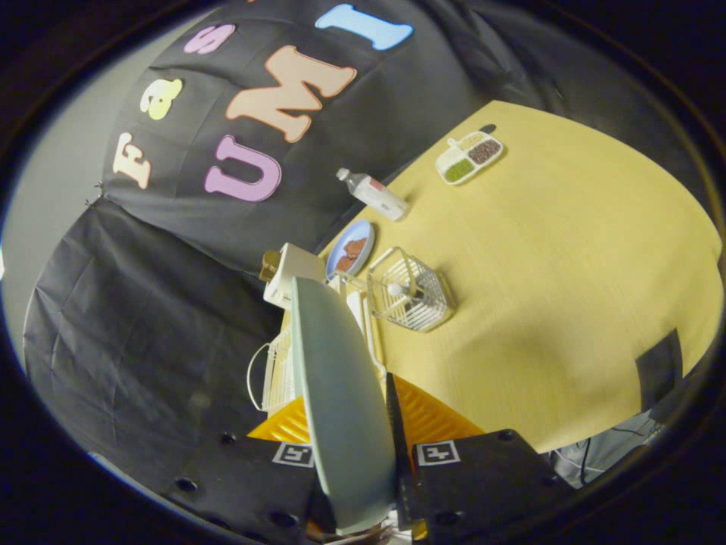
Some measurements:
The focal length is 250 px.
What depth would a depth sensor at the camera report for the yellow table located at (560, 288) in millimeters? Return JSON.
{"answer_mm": 218}
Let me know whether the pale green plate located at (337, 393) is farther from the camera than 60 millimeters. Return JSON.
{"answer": true}
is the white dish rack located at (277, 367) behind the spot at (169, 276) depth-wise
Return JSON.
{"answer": false}
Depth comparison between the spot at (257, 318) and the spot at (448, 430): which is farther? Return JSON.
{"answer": "spot at (257, 318)"}
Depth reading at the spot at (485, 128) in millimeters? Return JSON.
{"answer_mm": 460}
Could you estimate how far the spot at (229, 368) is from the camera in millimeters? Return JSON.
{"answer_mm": 849}
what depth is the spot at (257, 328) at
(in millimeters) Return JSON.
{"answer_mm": 1017}
